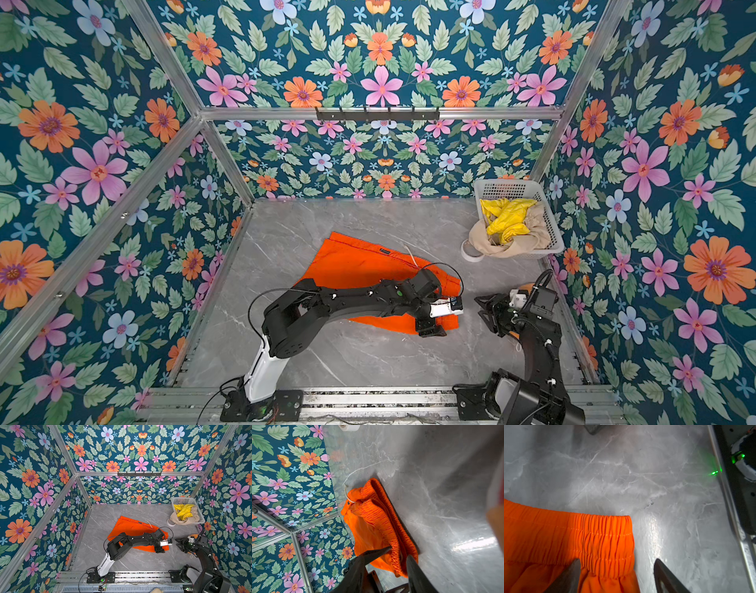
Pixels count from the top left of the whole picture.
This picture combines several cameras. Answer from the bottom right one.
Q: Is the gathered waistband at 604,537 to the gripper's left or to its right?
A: left
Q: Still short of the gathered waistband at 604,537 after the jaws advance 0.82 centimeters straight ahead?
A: yes
